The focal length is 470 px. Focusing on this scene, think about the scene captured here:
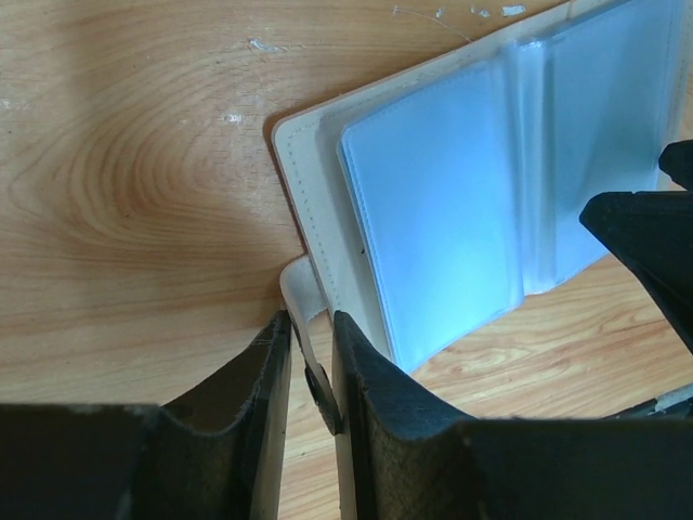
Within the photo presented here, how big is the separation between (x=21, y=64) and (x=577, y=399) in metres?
0.287

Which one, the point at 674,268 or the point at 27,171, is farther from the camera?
the point at 674,268

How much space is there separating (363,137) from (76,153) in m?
0.073

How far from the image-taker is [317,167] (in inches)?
5.20

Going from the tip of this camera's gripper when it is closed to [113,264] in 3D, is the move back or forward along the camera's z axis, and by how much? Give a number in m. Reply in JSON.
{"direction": "back", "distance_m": 0.031}

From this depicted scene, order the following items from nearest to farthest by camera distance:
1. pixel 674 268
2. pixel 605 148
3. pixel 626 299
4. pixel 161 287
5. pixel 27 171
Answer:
pixel 27 171 → pixel 161 287 → pixel 674 268 → pixel 605 148 → pixel 626 299

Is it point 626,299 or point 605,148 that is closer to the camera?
point 605,148

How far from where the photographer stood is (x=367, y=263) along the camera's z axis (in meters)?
0.152

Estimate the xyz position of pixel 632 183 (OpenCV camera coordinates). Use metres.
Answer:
(0.113, -0.030, 0.192)

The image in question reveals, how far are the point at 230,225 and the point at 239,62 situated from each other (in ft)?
0.139

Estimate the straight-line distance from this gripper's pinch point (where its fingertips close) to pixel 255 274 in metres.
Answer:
0.024

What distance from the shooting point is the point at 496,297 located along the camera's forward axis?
0.606 ft

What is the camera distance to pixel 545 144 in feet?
0.534

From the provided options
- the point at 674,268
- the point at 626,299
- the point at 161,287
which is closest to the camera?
the point at 161,287

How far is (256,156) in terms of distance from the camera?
124 mm

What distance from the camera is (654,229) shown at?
0.489 ft

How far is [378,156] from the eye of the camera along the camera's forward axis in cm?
13.7

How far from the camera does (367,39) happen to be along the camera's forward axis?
0.126 metres

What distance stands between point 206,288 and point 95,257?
0.031 m

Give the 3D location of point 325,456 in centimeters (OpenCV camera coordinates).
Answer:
(-0.9, 8.0, 18.9)

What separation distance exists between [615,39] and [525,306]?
0.105 metres

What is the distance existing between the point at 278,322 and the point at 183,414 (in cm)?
5.9

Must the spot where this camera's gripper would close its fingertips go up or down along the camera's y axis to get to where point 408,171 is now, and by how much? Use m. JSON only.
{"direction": "up", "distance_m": 0.045}

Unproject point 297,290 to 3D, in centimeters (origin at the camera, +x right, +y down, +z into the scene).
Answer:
(-1.6, 1.0, 14.6)

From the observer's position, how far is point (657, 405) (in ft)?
1.041

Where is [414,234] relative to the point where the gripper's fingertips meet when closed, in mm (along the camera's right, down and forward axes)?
(33, -27, 4)
